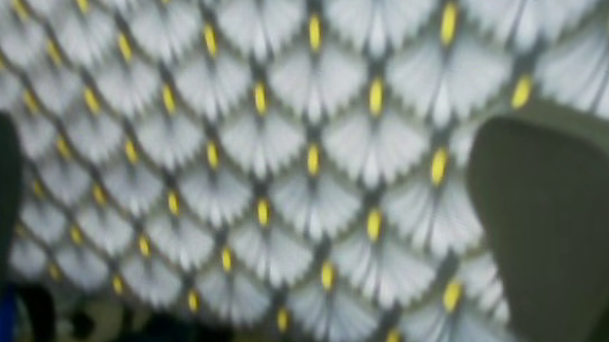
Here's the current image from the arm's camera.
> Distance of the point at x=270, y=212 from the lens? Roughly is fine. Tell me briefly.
The estimated depth of the point at x=270, y=212 from the camera is 20 cm.
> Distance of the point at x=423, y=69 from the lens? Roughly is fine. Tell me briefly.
The estimated depth of the point at x=423, y=69 from the camera is 17 cm.
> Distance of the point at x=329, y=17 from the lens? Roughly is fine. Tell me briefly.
The estimated depth of the point at x=329, y=17 from the camera is 18 cm.
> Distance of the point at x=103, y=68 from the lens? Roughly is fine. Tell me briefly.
The estimated depth of the point at x=103, y=68 from the camera is 23 cm.
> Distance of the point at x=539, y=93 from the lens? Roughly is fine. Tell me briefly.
The estimated depth of the point at x=539, y=93 from the camera is 15 cm.
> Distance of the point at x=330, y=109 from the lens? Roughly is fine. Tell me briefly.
The estimated depth of the point at x=330, y=109 from the camera is 18 cm.
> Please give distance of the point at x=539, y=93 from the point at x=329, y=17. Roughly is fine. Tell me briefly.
The distance separating the point at x=539, y=93 and the point at x=329, y=17 is roughly 6 cm.
